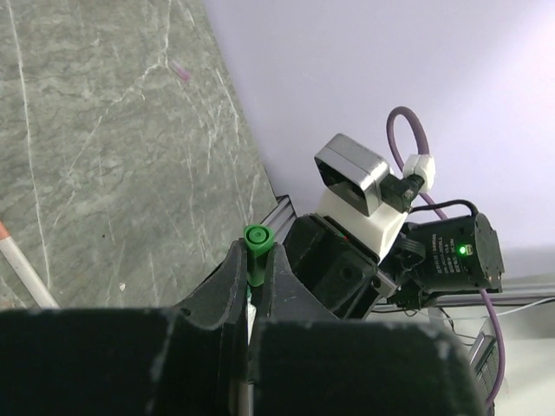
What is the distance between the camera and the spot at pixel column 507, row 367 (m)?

About 0.873 m.

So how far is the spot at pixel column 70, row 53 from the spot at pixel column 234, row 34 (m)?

About 0.385 m.

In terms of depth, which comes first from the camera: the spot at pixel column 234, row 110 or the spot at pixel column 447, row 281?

The spot at pixel column 447, row 281.

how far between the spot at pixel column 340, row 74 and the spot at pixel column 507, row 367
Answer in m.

About 0.851 m.

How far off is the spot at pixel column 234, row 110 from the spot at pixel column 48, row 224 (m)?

About 0.434 m.

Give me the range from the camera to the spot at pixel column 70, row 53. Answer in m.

About 0.393 m.

